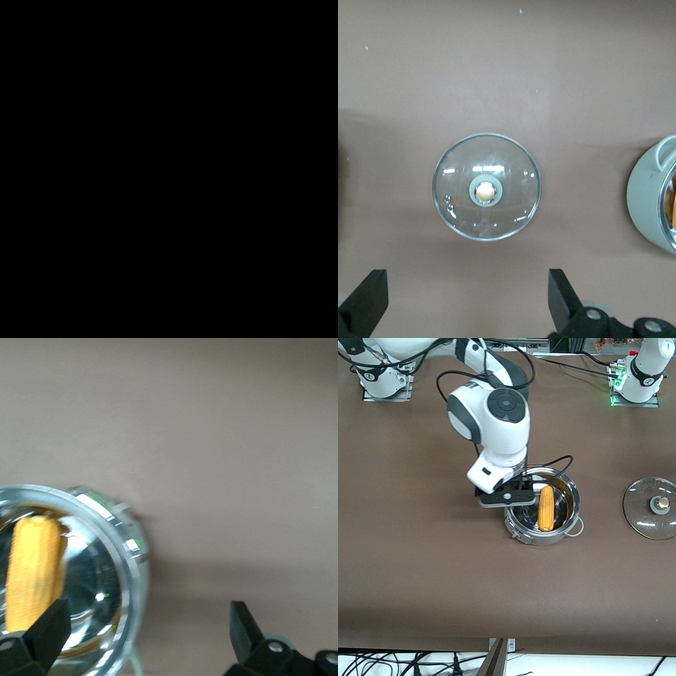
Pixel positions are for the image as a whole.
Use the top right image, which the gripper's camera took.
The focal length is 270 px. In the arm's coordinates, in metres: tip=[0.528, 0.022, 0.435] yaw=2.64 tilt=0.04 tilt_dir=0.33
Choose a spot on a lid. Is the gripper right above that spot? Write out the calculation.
Lid: at (486, 189)
Going straight down, the gripper lands at: (487, 177)
Gap right in the image: about -0.001 m
Gap up in the image: about -0.019 m
Image right, in the arm's axes = (cos(yaw), sin(yaw)) = (cos(2.64), sin(2.64)) = (-0.877, 0.481)
Image up, in the arm's axes = (-sin(yaw), cos(yaw)) = (-0.481, -0.877)
Move = gap right * image right + gap up * image up = -0.001 * (-0.877, 0.481) + (-0.019) * (-0.481, -0.877) = (0.010, 0.016) m
Target = tip + move = (0.528, 0.022) + (0.010, 0.016) = (0.538, 0.038) m
Length of the move = sqrt(0.010^2 + 0.016^2) = 0.019 m
Lined up (within 0.02 m)? 0.019 < 0.02, so yes
